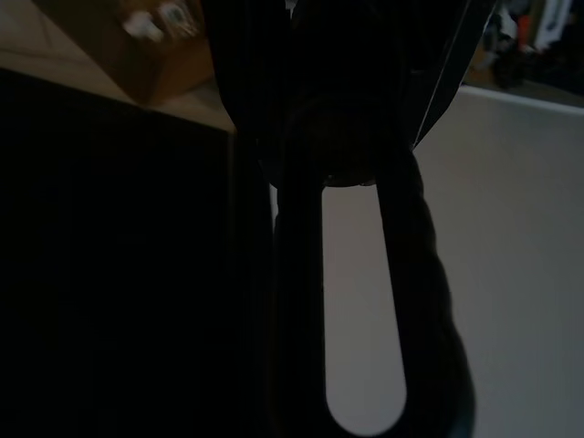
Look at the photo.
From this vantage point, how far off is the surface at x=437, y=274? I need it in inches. about 2.1 in
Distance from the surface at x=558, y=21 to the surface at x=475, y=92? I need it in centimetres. about 17.8 cm
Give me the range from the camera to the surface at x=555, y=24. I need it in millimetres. about 686 mm
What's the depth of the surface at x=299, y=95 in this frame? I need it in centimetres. about 6.4 cm
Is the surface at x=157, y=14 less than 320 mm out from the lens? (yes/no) no
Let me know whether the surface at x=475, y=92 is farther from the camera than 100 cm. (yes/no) no
